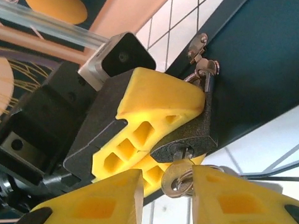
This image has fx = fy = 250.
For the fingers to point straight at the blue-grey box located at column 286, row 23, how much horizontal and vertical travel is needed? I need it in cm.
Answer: right by 5.2 centimeters, up by 5.0 centimeters
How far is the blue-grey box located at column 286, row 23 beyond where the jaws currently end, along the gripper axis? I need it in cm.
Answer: 3.9 centimeters
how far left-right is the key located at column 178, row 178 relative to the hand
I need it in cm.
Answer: right by 0.6 centimeters
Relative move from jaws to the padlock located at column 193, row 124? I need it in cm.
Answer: right by 1.3 centimeters, up by 1.0 centimeters, forward by 2.2 centimeters
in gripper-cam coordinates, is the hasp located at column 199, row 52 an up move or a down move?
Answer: up
